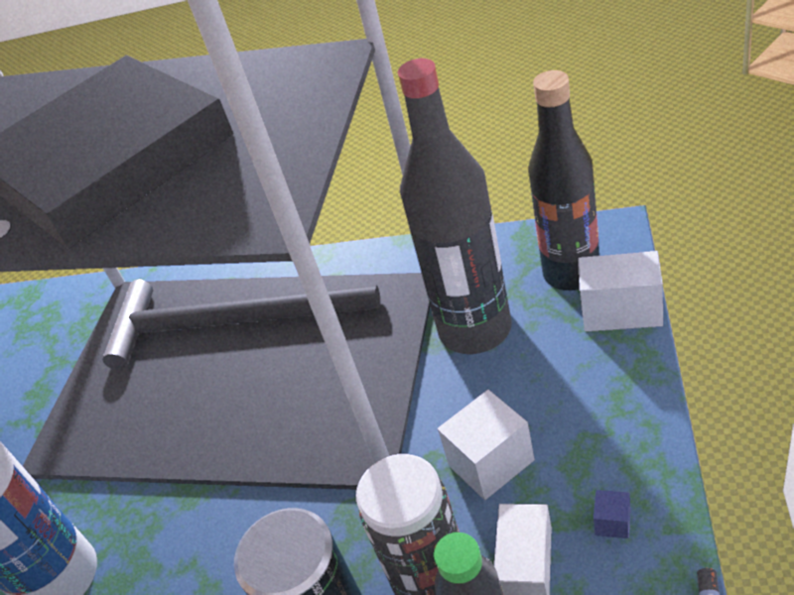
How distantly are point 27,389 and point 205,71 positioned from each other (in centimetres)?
42.7

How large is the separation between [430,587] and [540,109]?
1.352 feet

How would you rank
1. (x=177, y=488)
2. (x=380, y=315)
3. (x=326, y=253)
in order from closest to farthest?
(x=177, y=488) → (x=380, y=315) → (x=326, y=253)

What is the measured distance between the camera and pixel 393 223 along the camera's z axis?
202.9 cm

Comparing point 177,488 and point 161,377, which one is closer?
point 177,488

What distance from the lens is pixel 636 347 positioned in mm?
862

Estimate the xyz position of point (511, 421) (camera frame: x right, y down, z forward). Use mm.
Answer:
(96, 104, 764)

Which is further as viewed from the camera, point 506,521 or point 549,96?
point 549,96

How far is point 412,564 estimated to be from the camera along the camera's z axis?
660 millimetres

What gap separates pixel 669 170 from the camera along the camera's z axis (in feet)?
6.429

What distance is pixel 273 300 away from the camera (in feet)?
3.162

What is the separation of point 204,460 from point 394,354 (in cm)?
20.9

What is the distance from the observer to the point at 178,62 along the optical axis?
0.827m

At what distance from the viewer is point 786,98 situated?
2043mm

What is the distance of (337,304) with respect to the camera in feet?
3.112

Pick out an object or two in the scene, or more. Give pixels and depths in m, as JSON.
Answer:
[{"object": "bottle", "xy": [561, 185], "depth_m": 0.834}]

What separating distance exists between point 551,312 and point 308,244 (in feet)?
1.260

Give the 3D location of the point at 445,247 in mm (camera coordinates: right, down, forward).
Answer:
(42, -44, 799)
